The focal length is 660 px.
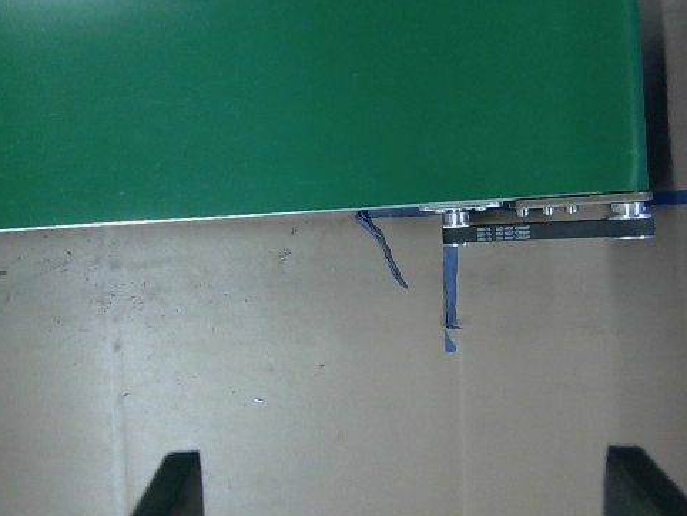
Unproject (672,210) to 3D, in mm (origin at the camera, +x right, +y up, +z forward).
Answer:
(225, 33, 450)

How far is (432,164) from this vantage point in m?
0.390

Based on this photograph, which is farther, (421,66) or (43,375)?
(43,375)

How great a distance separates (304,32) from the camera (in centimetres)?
39.0

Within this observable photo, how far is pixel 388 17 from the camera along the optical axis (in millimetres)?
386

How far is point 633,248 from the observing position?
1.490ft

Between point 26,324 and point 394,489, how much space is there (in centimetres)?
29.5

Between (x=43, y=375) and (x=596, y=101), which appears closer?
(x=596, y=101)

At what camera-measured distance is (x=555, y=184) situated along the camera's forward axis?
38.4cm

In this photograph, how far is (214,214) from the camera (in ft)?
1.314

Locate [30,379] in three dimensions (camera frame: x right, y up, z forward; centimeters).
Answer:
(-23.2, -9.0, 49.9)

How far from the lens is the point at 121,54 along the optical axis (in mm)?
401

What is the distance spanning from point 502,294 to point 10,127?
33.9cm

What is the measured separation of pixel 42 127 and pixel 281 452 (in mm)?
274

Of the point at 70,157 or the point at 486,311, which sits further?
the point at 486,311

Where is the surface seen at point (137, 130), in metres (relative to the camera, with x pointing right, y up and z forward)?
(-0.126, 0.078, 0.403)

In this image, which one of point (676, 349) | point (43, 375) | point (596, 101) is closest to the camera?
point (596, 101)

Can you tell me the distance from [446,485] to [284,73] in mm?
305

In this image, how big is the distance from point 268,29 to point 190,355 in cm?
23.8

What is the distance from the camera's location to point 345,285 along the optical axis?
0.474 meters

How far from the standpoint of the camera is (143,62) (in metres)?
0.400

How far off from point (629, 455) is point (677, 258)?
35.9 centimetres

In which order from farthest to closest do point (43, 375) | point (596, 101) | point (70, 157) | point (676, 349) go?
point (43, 375) > point (676, 349) > point (70, 157) > point (596, 101)
